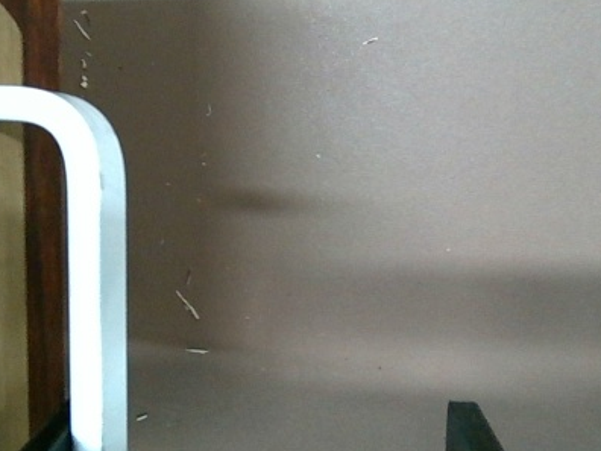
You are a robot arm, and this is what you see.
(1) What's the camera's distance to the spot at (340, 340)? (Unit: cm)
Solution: roughly 27.5 cm
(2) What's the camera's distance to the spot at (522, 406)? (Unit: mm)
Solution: roughly 260 mm
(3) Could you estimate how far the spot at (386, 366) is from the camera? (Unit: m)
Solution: roughly 0.271 m
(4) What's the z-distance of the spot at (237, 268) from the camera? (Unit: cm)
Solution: roughly 28.1 cm
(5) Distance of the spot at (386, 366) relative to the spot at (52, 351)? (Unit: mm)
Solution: roughly 154 mm
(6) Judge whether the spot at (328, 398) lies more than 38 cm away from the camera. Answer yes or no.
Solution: no
